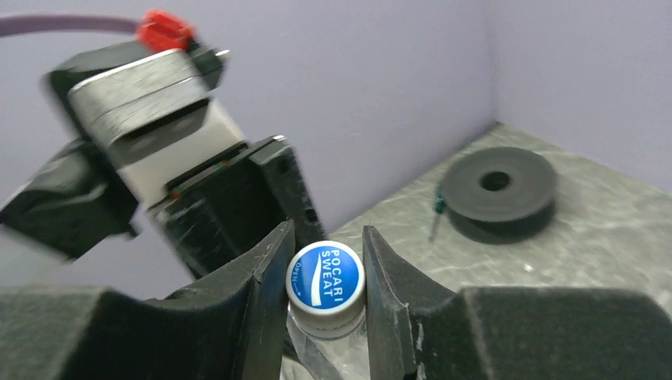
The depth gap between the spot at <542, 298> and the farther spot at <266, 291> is 6.1cm.
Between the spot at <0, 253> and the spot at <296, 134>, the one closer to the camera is the spot at <0, 253>.
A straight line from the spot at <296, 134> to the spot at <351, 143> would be 12.3cm long.
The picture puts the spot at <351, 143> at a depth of 72.3cm.
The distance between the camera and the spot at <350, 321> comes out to 12.4cm.
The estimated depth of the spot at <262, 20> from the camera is 55.2cm.
